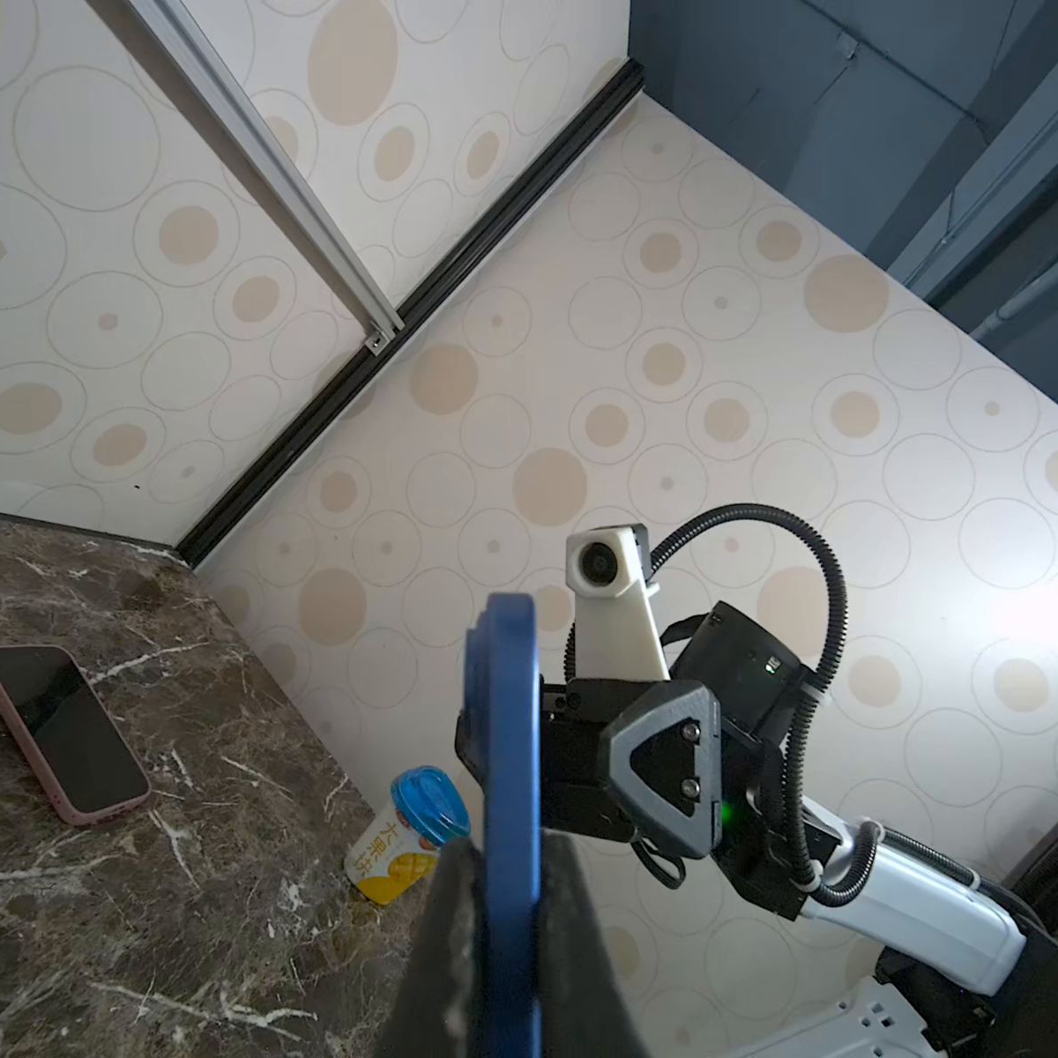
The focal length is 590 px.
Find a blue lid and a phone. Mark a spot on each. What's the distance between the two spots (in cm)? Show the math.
Blue lid: at (425, 795), depth ~ 59.7 cm
Phone: at (90, 773), depth ~ 43.6 cm
Gap in the image plane ~ 24.0 cm
Depth gap = 59.7 - 43.6 = 16.1 cm
Straight-line distance = sqrt(gap in the image plane**2 + depth gap**2) = sqrt(24.0**2 + 16.1**2) = 28.9 cm
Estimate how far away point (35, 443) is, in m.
0.599
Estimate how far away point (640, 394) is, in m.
0.806
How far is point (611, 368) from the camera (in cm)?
81.9
